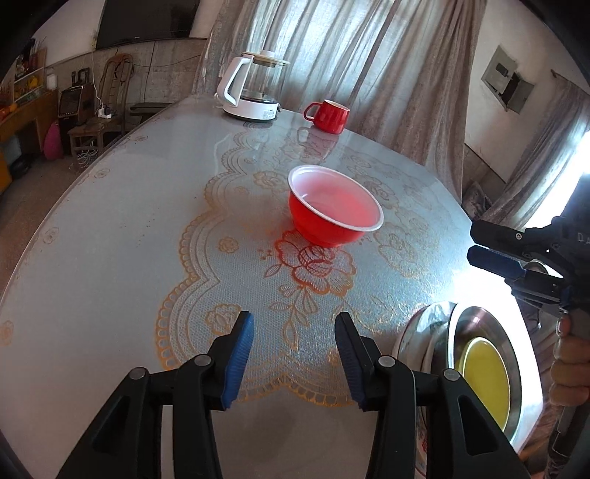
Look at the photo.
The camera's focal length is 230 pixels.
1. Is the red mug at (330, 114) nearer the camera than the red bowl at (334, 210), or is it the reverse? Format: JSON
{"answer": "red bowl"}
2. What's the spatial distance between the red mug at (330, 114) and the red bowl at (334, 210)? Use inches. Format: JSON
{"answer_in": 15.8}
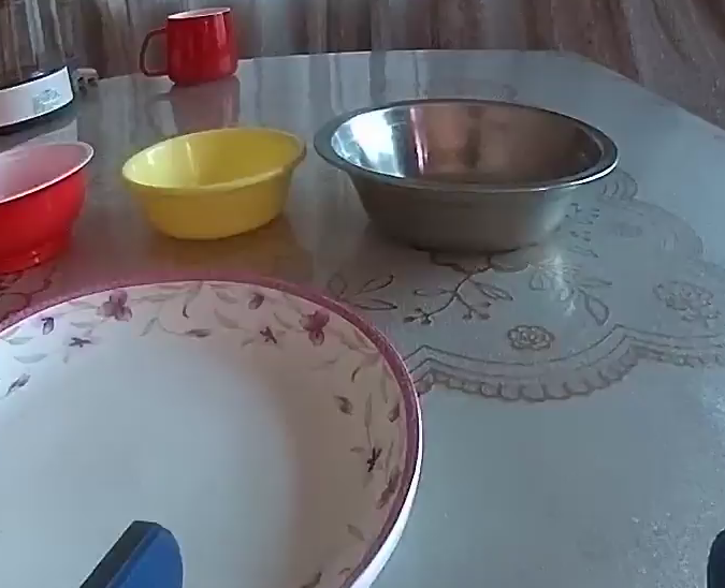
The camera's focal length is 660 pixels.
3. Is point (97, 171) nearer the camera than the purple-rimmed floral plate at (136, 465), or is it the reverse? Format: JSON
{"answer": "purple-rimmed floral plate at (136, 465)"}
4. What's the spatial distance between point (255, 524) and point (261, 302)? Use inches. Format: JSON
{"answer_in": 4.3}
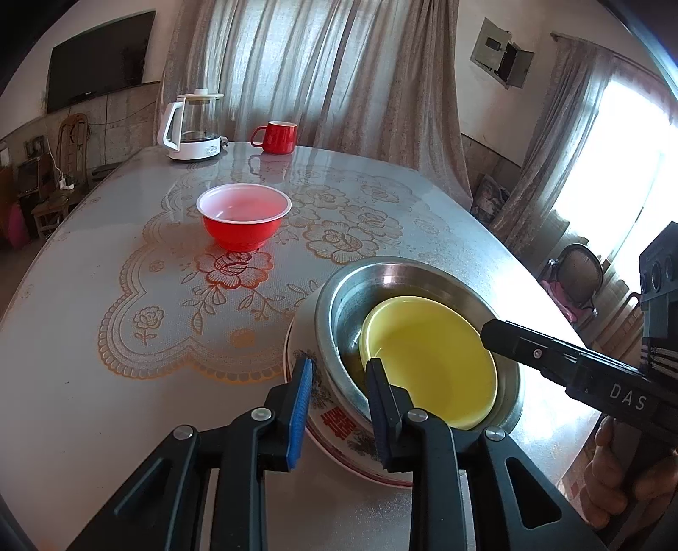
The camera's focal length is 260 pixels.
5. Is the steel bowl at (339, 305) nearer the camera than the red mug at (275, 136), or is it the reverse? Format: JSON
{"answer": "steel bowl"}
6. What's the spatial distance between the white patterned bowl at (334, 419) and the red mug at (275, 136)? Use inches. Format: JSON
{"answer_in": 26.6}
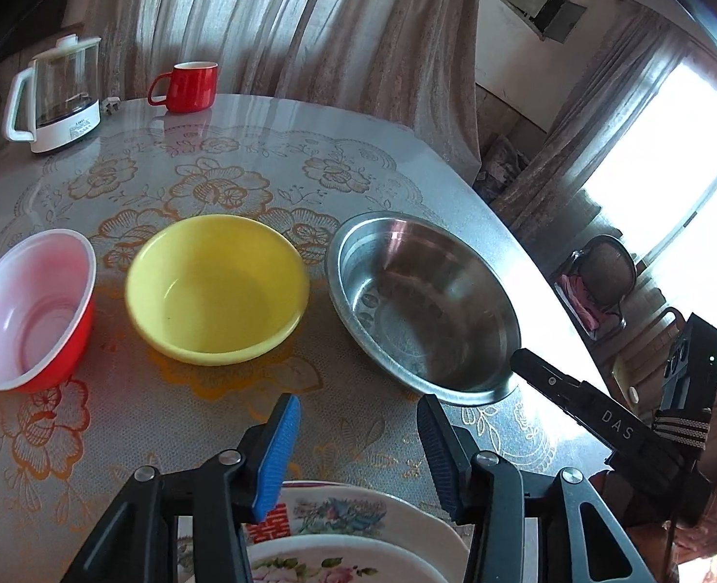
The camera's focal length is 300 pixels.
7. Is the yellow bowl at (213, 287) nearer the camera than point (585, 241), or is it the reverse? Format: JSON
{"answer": "yellow bowl at (213, 287)"}
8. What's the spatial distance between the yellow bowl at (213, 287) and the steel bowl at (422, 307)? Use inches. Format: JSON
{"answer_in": 7.0}
